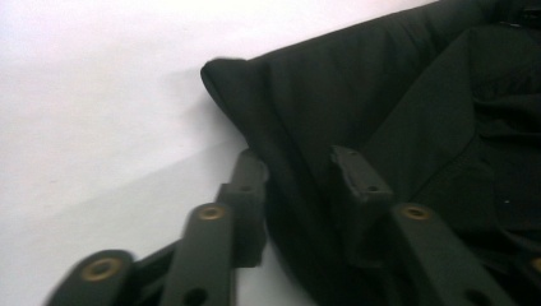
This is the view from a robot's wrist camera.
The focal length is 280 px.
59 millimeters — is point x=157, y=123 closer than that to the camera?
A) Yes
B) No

B

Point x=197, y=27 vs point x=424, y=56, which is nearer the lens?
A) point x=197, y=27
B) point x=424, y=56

A

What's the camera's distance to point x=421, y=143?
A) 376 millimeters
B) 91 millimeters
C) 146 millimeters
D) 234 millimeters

C

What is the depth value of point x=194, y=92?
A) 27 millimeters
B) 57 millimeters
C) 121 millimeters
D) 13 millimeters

C

